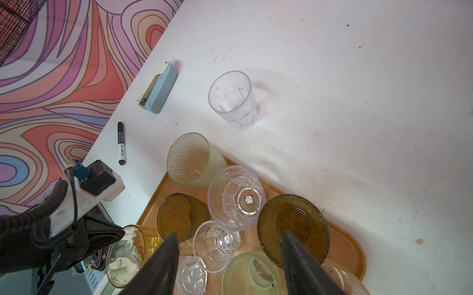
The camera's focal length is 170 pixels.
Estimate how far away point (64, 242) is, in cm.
20.1
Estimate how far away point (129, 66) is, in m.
0.630
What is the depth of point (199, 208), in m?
0.287
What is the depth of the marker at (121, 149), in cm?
54.9
